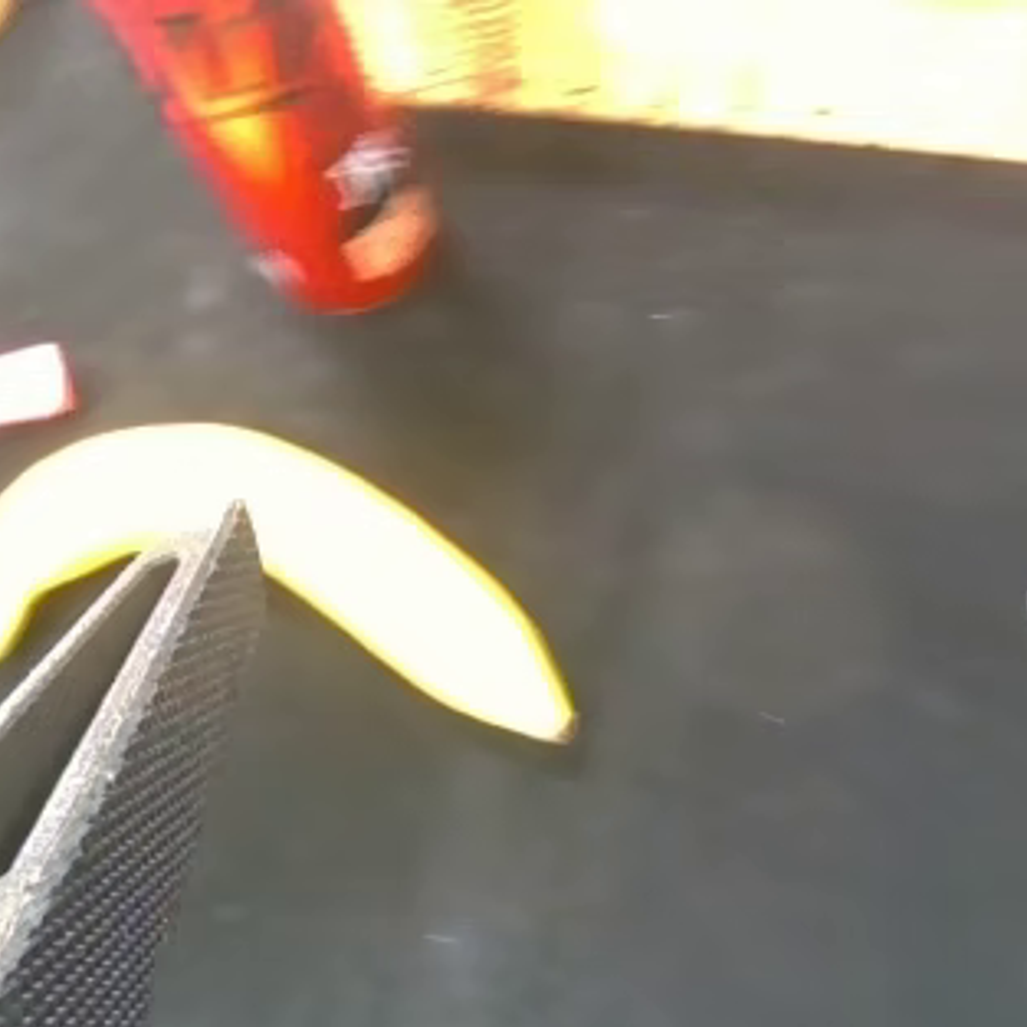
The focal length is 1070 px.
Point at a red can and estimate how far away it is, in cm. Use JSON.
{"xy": [251, 67], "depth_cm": 26.2}
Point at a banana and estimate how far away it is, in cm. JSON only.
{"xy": [139, 487], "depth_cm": 31.5}
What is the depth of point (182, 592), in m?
0.113
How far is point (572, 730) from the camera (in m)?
0.300
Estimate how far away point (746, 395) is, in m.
0.328
